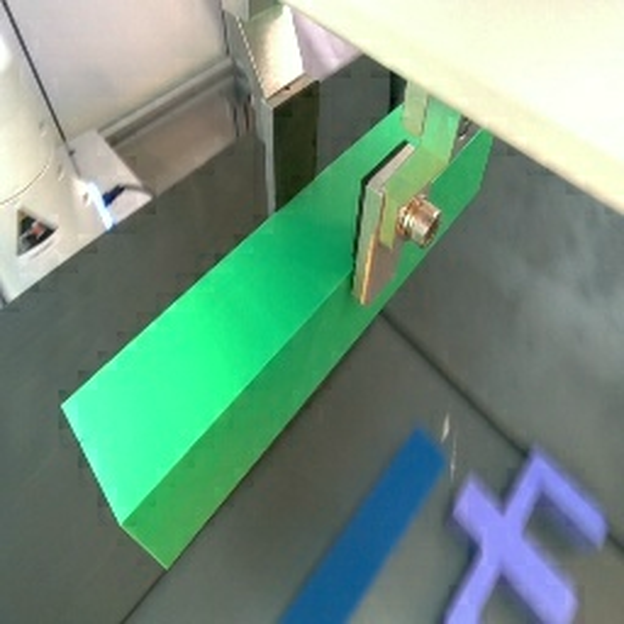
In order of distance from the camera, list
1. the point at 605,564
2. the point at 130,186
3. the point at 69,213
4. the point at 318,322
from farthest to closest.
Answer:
1. the point at 130,186
2. the point at 69,213
3. the point at 605,564
4. the point at 318,322

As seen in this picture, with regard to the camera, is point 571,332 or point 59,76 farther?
point 59,76

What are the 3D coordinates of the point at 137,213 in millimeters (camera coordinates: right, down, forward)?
(-138, -63, 313)

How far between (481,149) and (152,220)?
251mm

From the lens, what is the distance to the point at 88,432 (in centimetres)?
12.2

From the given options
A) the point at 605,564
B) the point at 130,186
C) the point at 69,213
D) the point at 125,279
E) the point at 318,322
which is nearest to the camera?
the point at 318,322

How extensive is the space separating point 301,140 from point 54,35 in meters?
0.648

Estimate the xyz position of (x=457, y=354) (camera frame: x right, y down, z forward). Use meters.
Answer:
(0.168, 0.033, 0.419)

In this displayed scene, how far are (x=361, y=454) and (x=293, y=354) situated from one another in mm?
266

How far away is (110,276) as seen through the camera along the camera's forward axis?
30.3 cm

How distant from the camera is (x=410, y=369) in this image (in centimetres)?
43.3

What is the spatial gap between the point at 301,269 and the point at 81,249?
21.7 centimetres

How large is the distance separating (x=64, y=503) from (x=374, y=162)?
0.961 feet

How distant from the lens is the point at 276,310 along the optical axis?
146 mm

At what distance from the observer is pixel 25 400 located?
27.4 centimetres

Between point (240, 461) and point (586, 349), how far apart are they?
35.5cm

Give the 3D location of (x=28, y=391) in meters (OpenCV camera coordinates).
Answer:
(-0.201, 0.042, 0.274)

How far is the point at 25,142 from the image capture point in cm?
34.4

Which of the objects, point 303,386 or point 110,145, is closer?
point 303,386

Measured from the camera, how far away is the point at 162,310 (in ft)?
1.072

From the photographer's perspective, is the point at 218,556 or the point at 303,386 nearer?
the point at 303,386

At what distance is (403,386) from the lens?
0.424 m

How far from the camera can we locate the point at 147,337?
140 mm
